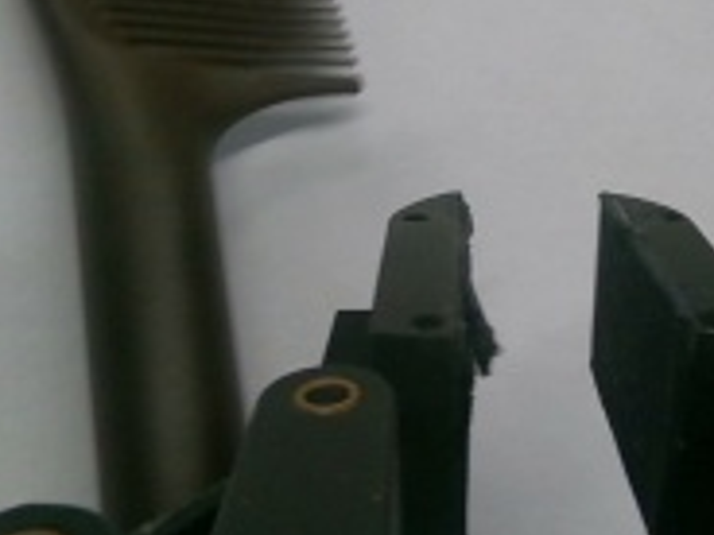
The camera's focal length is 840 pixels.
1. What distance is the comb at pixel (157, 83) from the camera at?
0.125 m
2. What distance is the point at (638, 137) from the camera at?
0.161 m
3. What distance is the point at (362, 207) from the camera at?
0.139 m
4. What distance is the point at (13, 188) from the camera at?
0.126 m
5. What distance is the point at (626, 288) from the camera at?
0.091 m
